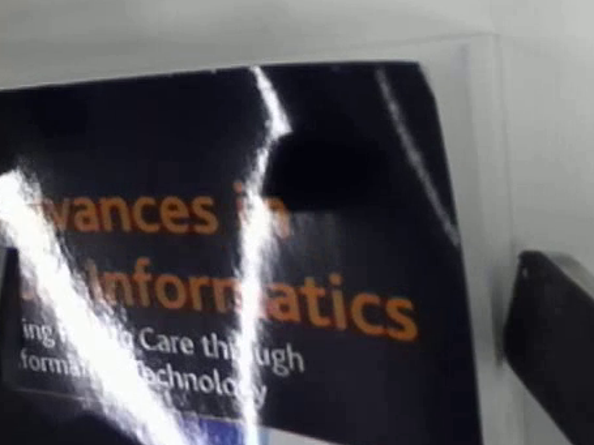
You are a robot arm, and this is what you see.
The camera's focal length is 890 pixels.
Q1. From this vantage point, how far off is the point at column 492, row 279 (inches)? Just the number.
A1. 6.7

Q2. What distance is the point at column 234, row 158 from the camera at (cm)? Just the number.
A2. 17.0

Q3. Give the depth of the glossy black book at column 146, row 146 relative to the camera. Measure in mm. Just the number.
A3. 177

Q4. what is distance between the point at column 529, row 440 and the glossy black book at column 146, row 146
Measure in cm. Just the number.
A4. 9.5

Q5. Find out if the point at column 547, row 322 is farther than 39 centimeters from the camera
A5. No.

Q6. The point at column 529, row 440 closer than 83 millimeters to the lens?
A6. No.

